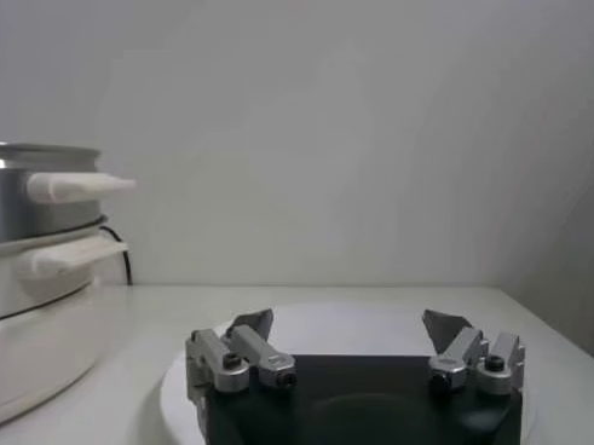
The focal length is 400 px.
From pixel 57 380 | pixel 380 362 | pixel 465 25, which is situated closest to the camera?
pixel 380 362

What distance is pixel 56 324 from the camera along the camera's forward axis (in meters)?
0.35

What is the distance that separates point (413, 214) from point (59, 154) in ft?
1.62

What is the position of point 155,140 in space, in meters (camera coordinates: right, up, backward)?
(-0.228, 0.132, -0.673)

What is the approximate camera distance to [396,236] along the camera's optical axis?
660mm

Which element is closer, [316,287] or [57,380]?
[57,380]

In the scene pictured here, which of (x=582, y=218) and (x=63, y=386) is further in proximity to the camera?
(x=582, y=218)

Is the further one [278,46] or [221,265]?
[221,265]

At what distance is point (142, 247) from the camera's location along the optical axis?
0.70m

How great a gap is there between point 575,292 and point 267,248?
1.758 feet

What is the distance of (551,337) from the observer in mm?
449

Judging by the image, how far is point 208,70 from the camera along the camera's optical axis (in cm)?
64.8

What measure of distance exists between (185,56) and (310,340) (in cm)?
48.0

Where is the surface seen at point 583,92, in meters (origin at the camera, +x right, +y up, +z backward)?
(0.456, 0.207, -0.599)

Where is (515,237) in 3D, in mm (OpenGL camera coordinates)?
(368, -26, -643)

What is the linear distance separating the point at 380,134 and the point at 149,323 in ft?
1.43

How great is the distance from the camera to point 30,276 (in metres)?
0.32

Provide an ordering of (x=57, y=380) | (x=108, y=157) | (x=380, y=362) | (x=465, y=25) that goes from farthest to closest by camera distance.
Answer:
(x=108, y=157) → (x=465, y=25) → (x=57, y=380) → (x=380, y=362)

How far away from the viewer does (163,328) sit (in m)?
0.52

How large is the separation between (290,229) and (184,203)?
0.18m

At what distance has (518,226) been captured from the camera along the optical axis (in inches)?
25.20

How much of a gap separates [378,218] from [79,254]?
445mm

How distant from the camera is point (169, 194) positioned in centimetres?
68.3
